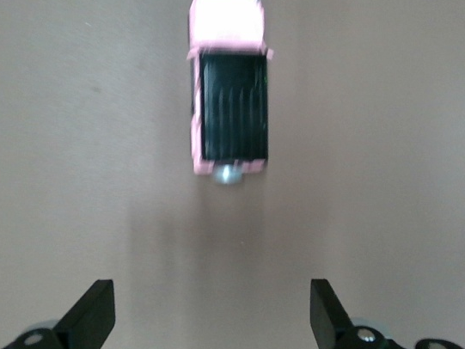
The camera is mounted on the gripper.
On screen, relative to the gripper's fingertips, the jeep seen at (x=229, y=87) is higher.
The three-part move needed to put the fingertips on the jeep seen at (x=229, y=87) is 0.7 centimetres to the right, 10.3 centimetres up and 4.9 centimetres forward.
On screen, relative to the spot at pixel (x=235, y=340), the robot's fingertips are higher.
